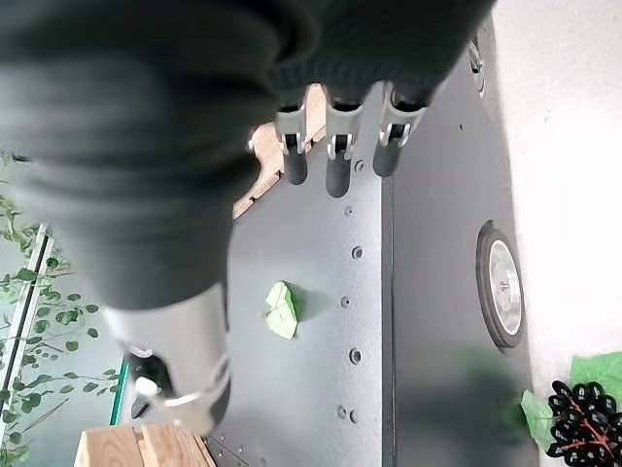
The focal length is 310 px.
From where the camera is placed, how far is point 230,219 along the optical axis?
0.06 meters

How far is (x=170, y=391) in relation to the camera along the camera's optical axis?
75 millimetres

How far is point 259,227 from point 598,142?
57.3 cm

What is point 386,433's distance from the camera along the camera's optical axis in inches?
8.65

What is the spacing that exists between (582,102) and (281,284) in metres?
0.63

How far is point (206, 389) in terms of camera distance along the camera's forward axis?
7.9 cm

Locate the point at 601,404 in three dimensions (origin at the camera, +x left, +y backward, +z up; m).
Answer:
(-0.404, -0.399, -0.205)

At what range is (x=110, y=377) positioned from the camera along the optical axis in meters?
0.94

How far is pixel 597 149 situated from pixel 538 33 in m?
0.31

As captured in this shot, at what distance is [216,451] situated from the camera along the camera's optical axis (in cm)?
37.6

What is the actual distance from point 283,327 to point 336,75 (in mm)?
289

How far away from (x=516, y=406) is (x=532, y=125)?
511 mm

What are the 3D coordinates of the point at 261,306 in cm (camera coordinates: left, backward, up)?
(4.3, -38.0, -7.2)

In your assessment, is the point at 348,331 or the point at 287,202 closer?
the point at 348,331

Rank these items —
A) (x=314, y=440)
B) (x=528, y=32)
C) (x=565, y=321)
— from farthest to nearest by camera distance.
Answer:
(x=528, y=32) > (x=565, y=321) > (x=314, y=440)

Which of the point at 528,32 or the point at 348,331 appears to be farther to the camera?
the point at 528,32

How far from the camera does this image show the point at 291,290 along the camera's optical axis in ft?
1.12

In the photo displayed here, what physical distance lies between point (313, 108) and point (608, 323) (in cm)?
51.4

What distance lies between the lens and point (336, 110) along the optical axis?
0.13 m

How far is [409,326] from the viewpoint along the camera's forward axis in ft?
0.86

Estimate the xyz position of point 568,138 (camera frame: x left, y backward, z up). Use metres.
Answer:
(-0.479, -0.537, 0.195)

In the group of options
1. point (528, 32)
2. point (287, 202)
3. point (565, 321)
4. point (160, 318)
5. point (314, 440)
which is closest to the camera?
point (160, 318)
